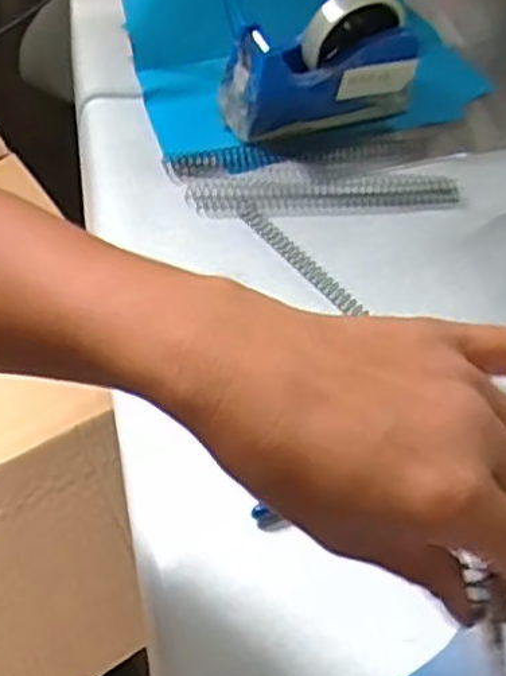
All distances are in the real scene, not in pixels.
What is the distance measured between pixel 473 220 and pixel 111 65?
343 mm

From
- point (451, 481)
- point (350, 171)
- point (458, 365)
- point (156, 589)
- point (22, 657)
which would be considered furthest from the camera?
point (350, 171)

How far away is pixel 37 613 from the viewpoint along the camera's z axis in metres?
0.57

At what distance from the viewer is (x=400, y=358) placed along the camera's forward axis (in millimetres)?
234

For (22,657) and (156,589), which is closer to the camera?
(156,589)

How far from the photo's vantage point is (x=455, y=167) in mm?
645

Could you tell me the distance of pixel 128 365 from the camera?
0.768 ft

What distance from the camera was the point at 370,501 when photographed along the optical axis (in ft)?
0.72

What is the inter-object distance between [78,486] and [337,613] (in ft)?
0.87

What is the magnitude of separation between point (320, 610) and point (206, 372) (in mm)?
213

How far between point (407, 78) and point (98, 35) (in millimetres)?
287

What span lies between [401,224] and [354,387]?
1.295 feet

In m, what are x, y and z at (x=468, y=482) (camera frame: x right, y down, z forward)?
(0.058, 0.039, 0.213)

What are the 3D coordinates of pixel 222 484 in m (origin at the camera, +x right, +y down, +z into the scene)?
(-0.016, 0.077, 0.422)

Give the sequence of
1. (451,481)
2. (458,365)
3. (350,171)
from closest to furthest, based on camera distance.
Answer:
(451,481) → (458,365) → (350,171)

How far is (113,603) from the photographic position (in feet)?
1.94

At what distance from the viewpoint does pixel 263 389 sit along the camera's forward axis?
225 millimetres

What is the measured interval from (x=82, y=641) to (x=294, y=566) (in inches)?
9.50

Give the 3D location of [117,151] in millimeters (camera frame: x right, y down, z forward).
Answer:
(-108, -150, 629)

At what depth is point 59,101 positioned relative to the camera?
95.7 cm

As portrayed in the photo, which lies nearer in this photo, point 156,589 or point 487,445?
point 487,445

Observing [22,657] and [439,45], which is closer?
[22,657]

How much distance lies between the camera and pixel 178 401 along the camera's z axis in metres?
0.23
